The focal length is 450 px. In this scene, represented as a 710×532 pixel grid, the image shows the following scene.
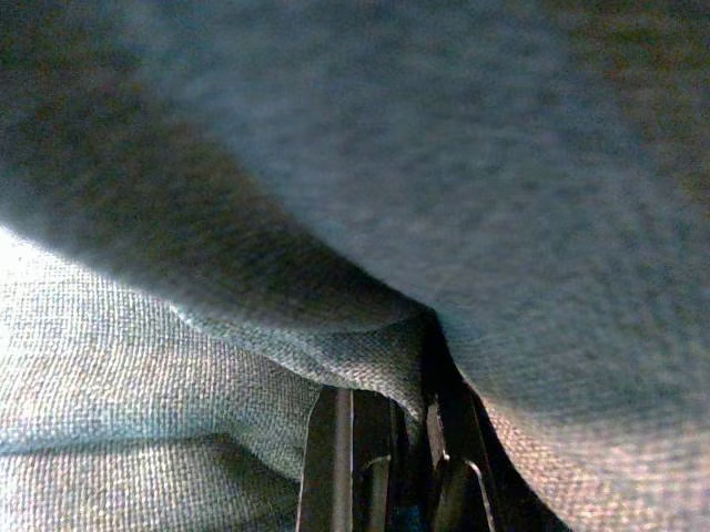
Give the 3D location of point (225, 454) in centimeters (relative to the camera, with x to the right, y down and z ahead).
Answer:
(-2.3, 3.4, 7.9)

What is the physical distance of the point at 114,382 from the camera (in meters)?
0.078

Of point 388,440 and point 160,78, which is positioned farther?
point 388,440

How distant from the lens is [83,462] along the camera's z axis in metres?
0.074

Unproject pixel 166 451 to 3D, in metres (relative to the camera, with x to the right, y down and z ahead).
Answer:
(-0.032, 0.033, 0.076)

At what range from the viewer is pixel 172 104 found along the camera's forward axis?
0.043 metres

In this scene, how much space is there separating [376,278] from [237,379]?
0.131 ft

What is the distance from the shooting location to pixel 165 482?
74mm

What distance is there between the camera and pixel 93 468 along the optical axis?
74 millimetres

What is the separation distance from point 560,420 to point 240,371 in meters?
0.053

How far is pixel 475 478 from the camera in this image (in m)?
0.060

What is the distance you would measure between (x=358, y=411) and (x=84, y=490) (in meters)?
0.047

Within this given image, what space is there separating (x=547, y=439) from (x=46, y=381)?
0.081 metres

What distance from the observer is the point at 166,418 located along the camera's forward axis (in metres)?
0.076

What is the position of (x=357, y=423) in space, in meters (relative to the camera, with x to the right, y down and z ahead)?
(0.000, 0.024, 0.065)

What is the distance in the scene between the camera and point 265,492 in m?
0.079

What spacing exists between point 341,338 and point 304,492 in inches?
0.80

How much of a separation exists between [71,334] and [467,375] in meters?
0.073

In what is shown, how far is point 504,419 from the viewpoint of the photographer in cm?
6.1

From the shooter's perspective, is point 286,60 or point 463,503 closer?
point 286,60
